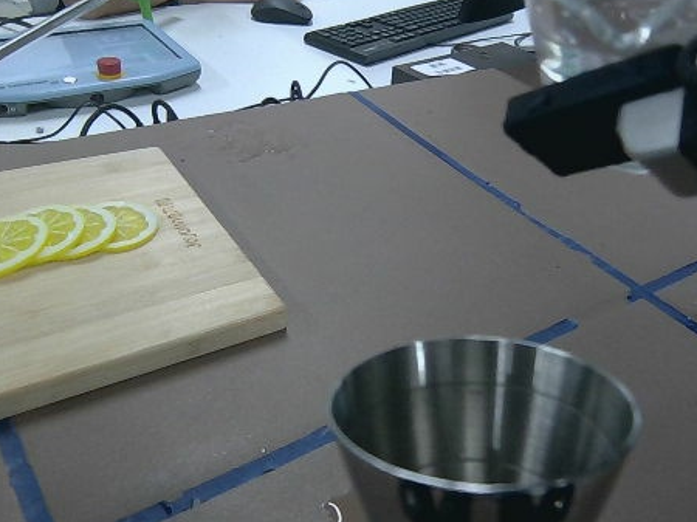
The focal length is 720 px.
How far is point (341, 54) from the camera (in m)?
1.159
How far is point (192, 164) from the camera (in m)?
0.604
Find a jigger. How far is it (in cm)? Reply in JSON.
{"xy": [485, 445], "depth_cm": 15.9}
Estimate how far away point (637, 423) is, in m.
0.126
